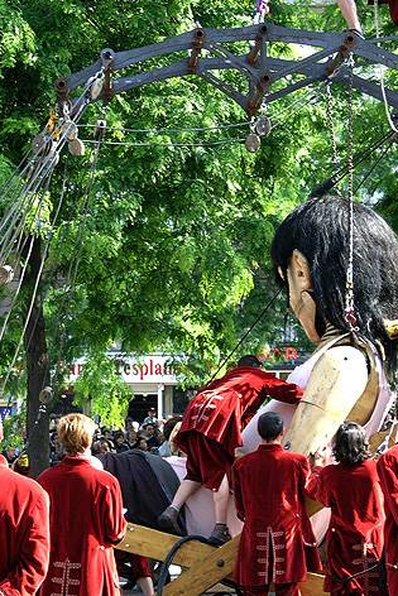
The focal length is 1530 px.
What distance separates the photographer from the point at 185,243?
15.4 m

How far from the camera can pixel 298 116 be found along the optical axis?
16437 millimetres

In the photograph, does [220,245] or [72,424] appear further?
[220,245]

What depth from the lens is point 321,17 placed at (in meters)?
18.4

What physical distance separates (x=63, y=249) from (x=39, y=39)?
202 centimetres

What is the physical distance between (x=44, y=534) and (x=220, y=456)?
4620 mm

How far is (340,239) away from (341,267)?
0.20 meters

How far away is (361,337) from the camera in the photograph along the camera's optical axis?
10479mm

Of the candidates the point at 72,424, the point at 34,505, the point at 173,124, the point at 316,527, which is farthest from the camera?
the point at 173,124

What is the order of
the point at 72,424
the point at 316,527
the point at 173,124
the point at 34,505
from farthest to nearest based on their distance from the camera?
the point at 173,124, the point at 316,527, the point at 72,424, the point at 34,505

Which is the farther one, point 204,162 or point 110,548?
point 204,162

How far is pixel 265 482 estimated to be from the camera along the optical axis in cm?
962

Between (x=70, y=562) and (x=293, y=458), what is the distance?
6.51 feet

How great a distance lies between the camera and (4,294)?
50.3ft

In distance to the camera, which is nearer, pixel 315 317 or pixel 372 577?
pixel 372 577

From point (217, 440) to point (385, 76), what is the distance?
26.5 feet

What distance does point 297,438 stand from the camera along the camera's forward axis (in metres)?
10.0

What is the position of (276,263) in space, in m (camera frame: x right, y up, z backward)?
(0.56, 0.25, -11.10)

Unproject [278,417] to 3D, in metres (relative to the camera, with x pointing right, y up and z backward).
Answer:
(0.51, -0.76, -9.74)

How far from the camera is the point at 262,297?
983 inches

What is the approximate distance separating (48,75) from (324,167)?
5296 mm

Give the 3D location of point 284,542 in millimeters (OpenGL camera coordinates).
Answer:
(534, -1521, -9515)

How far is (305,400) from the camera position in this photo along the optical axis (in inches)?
398
